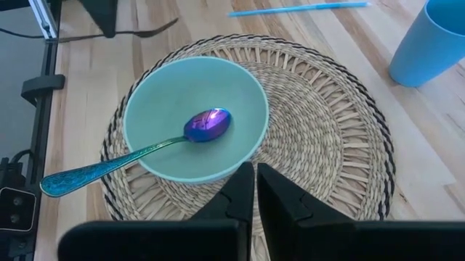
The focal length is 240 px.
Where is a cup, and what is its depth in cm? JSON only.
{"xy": [430, 51], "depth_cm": 29.3}
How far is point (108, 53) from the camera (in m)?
0.41
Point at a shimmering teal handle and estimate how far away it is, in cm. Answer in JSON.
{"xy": [60, 183], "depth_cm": 16.5}
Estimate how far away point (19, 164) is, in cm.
28.8
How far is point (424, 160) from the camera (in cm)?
29.7
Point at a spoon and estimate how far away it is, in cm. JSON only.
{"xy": [205, 127], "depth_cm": 27.4}
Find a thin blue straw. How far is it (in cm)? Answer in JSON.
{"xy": [251, 11], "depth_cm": 45.2}
